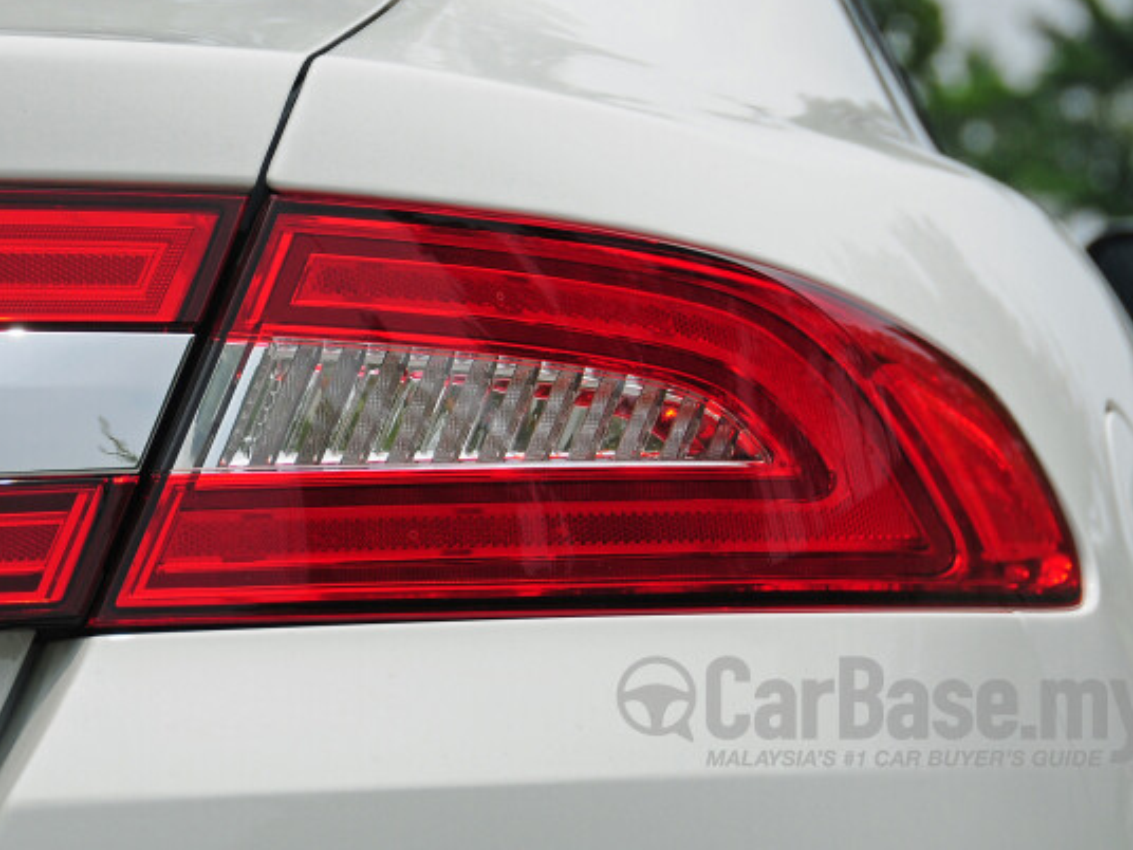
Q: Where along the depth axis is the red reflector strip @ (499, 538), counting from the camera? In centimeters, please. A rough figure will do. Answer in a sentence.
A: Looking through the camera, the red reflector strip @ (499, 538) is about 126 centimeters away.
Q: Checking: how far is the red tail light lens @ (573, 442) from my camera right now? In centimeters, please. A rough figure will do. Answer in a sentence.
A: The red tail light lens @ (573, 442) is at a depth of 128 centimeters.
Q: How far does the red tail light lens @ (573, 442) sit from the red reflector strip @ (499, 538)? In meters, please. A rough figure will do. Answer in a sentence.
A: Taking depth into account, the red reflector strip @ (499, 538) and the red tail light lens @ (573, 442) are 0.05 meters apart.
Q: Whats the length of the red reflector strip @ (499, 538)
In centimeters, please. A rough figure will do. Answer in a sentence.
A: Lengthwise, the red reflector strip @ (499, 538) comes in at around 34 centimeters.
